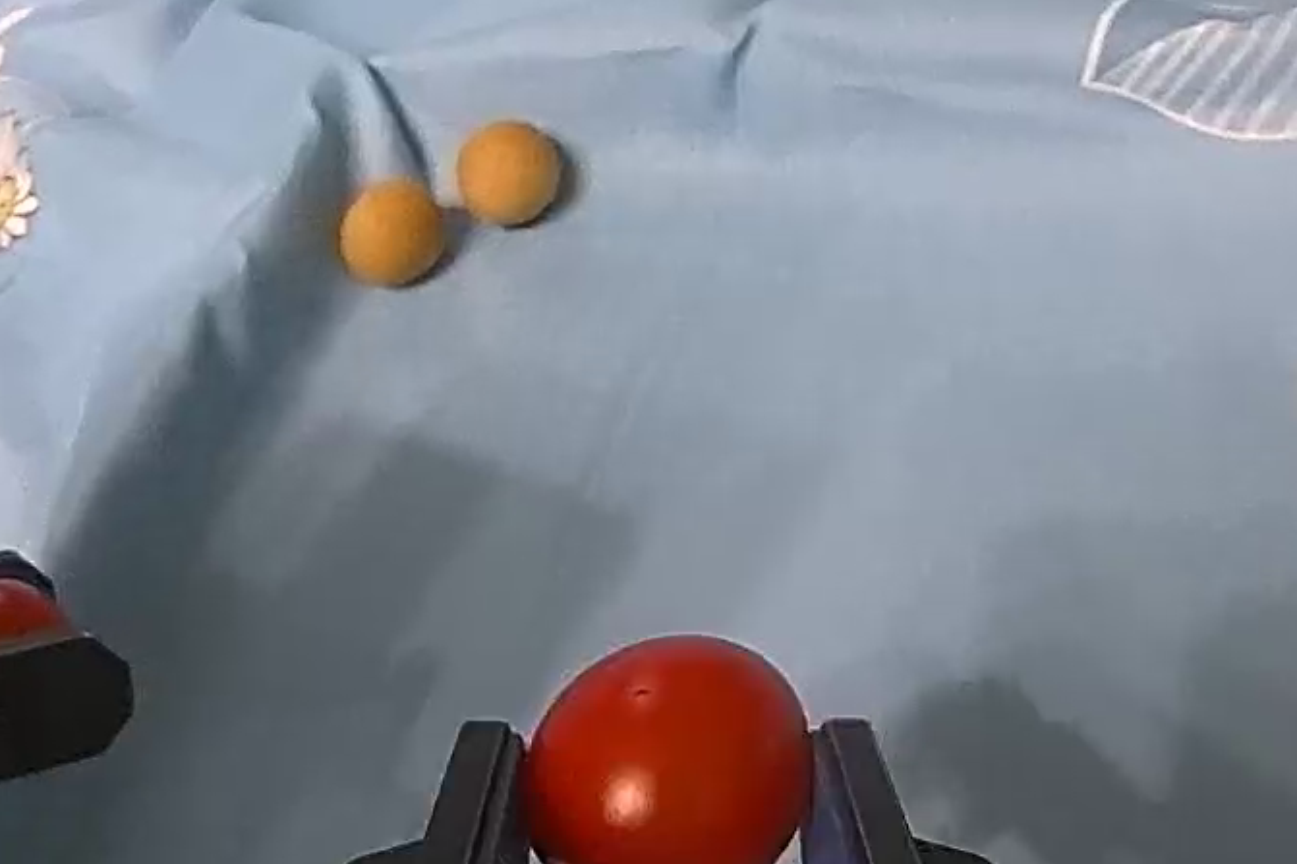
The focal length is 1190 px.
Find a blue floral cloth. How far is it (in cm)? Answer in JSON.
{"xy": [1212, 234], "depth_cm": 23.5}
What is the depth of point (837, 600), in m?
0.213
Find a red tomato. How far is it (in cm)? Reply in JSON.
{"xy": [665, 783], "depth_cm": 10.4}
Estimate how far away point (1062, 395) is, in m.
0.227
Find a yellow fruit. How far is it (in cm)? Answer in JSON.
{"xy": [515, 165], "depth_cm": 28.6}
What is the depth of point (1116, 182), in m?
0.247
